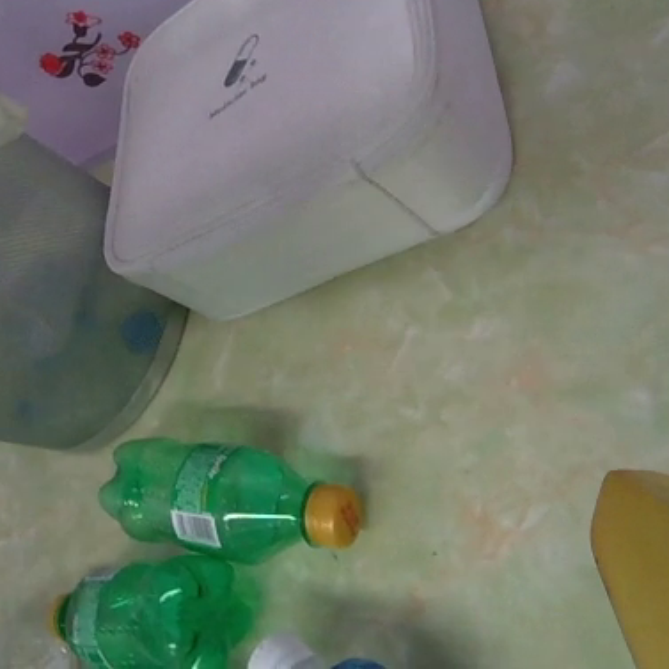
**Question:** Which way should the camera pan to bring the green orange-capped bottle at (x=229, y=501) to the centre of the view, right or left?
**Answer:** Left

**Question:** If the robot kept only the left half of the image, would the green orange-capped bottle at (x=229, y=501) still be visible?
**Answer:** Yes

